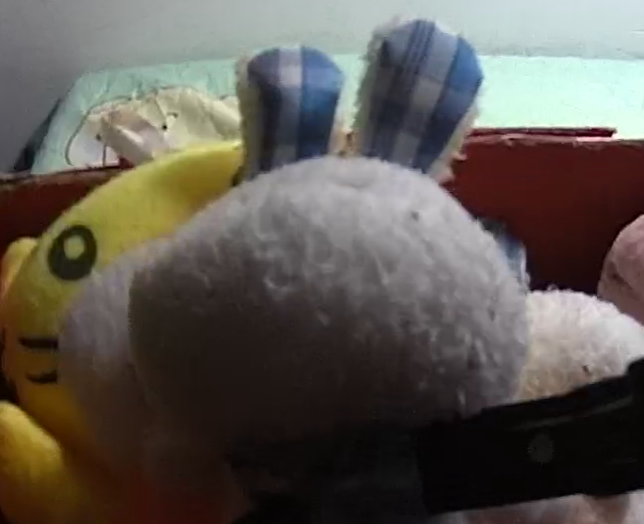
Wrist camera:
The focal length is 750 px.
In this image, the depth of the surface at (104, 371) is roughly 16.3 cm.
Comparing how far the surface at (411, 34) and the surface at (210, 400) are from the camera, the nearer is the surface at (210, 400).
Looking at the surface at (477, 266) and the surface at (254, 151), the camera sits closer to the surface at (477, 266).
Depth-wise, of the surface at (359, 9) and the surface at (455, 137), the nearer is the surface at (455, 137).
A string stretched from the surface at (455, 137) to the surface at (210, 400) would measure 9.2 cm.
